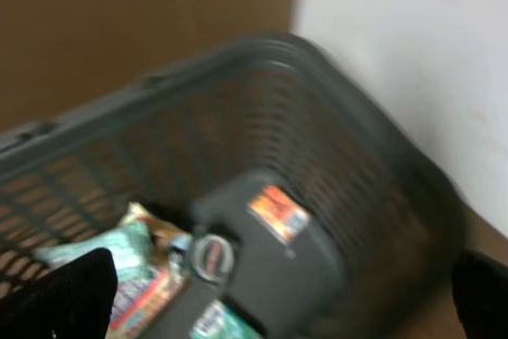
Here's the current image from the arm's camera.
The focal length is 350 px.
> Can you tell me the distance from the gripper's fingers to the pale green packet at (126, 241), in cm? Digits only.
35.7
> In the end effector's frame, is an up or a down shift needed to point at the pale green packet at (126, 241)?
down
